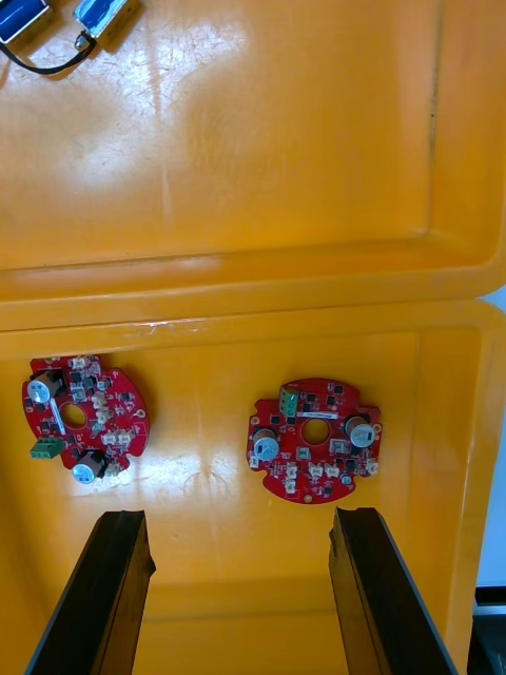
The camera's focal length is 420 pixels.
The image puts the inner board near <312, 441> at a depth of 0.286 metres.
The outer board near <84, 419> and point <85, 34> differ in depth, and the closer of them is point <85, 34>.
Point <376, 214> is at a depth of 0.243 metres.
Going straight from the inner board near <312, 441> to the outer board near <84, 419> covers 0.157 metres.
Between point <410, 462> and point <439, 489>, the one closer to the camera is point <439, 489>.
